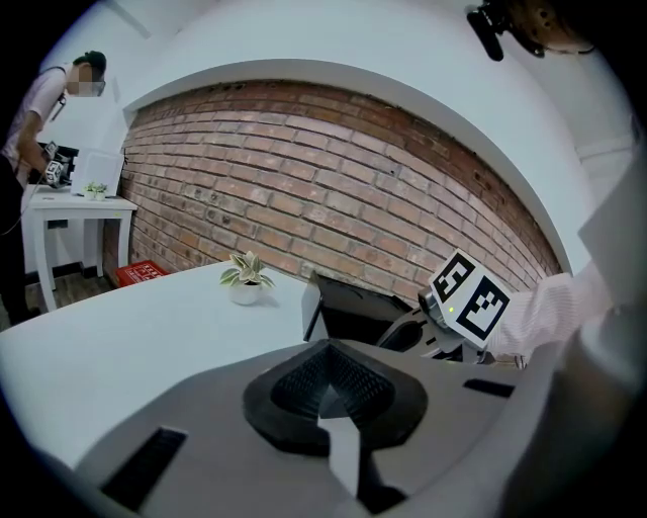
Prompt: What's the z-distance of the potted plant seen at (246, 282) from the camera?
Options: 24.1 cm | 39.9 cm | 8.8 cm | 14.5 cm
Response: 24.1 cm

